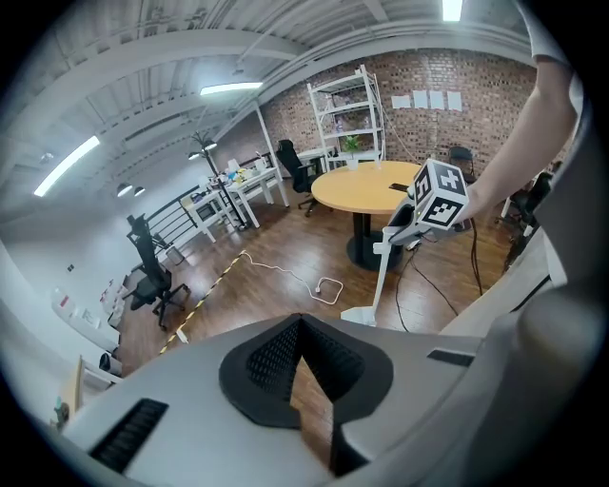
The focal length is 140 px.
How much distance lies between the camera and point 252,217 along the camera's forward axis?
2.235m

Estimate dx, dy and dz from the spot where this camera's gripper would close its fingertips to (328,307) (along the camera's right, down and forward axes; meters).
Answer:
(0.215, 0.480, 0.935)

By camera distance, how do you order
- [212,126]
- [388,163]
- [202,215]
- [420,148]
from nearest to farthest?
1. [388,163]
2. [420,148]
3. [202,215]
4. [212,126]

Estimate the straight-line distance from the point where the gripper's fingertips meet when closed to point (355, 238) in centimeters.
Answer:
111.3

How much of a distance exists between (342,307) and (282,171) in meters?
4.361

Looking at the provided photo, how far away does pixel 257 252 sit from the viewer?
1.831 m

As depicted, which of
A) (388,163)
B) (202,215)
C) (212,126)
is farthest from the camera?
(212,126)

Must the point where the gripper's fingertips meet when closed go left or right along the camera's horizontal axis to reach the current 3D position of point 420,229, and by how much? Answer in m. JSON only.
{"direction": "right", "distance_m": 0.208}

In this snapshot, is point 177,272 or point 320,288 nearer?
point 320,288

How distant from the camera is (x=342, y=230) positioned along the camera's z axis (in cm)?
173.5

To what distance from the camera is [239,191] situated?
1943mm

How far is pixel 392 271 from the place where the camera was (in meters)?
1.114

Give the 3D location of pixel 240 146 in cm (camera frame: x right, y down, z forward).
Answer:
(-233.3, -362.5, 477.3)

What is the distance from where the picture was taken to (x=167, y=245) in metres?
2.869

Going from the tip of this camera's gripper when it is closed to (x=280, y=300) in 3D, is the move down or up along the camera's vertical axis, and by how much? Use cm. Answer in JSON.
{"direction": "down", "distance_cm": 48.4}

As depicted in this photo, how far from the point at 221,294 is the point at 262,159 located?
2.196m

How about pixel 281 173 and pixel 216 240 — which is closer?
pixel 216 240

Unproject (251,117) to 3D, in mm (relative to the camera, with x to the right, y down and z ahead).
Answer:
(-1527, -3863, 3566)

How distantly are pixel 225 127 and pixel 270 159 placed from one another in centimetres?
264.1

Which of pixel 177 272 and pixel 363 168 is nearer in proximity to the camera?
pixel 363 168

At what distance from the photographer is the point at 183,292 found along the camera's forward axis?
1564 mm

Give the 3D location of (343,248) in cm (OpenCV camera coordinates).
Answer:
(46.9, 9.7, 149.2)

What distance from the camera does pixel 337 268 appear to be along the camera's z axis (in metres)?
1.315

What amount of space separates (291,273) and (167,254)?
7.654ft

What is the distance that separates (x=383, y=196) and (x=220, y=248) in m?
2.316

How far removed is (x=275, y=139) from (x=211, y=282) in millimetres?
4112

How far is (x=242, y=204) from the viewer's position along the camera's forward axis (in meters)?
3.658
